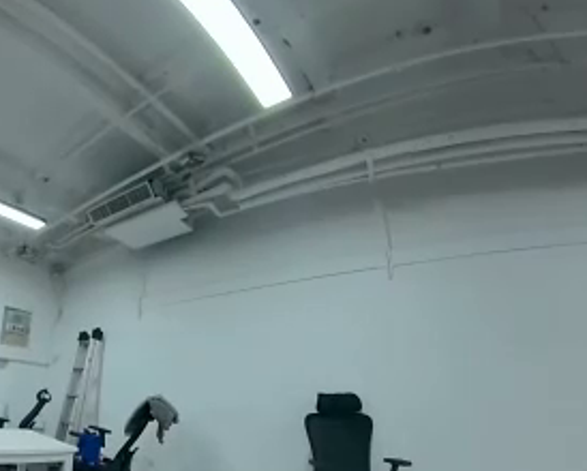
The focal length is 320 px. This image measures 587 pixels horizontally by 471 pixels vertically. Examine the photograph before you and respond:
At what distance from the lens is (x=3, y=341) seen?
9.208ft

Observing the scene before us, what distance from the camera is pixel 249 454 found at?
2398 millimetres

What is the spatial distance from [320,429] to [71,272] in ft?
13.836

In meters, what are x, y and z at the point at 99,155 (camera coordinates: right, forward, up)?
(-1.846, 2.957, 0.938)

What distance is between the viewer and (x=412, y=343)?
2.537 meters

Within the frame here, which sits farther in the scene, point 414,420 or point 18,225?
point 18,225

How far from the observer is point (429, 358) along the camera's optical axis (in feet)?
8.058

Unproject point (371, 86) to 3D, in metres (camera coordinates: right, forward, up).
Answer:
(0.680, 2.852, 1.196)

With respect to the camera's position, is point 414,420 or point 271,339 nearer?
point 414,420

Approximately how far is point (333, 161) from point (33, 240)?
3.656 meters

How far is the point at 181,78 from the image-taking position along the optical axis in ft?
8.328

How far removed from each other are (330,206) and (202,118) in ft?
4.660

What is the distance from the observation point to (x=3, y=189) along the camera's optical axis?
2.772m

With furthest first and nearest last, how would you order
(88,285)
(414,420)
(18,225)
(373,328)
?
(88,285) → (18,225) → (373,328) → (414,420)

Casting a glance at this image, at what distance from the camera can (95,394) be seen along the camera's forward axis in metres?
3.033

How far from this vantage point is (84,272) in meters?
4.038

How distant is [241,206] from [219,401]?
5.995 ft

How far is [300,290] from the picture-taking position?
9.827 feet

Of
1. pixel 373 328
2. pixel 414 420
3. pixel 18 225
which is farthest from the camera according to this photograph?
pixel 18 225

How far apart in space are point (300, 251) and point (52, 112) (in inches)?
101.58

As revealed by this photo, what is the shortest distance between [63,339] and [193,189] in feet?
9.863

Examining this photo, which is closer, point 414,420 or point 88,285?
point 414,420

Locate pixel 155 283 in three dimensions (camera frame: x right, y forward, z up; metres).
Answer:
(-1.567, 3.523, -0.517)
